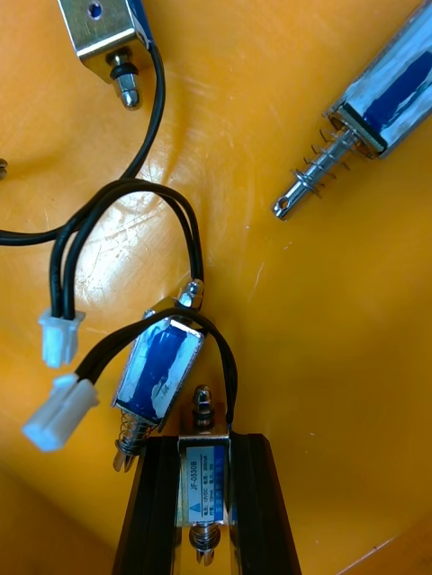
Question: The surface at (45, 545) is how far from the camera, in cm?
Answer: 11.4 cm

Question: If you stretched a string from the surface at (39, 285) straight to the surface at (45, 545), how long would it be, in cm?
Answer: 8.6 cm

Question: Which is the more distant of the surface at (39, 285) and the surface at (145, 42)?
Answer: The surface at (39, 285)

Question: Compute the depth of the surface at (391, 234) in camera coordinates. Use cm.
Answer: 8.6 cm

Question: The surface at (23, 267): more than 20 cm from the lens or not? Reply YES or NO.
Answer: NO

